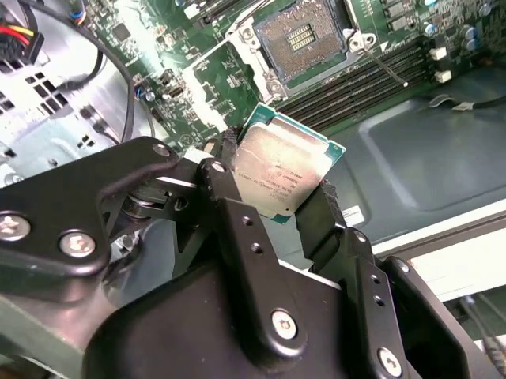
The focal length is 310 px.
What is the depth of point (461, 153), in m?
0.20
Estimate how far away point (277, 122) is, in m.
0.14
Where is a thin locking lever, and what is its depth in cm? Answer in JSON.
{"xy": [389, 68], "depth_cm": 25.5}
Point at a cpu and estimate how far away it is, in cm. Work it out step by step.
Position in the image: (281, 168)
Opposite edges: (238, 145), (315, 187)
Span in pixels = √((315 - 238)² + (187 - 145)²) = 88 px
True span ≈ 4.2 cm
Depth = focal length × true span / span in pixels = 310 × 4.2 / 88 = 14.8 cm
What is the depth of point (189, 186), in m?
0.11
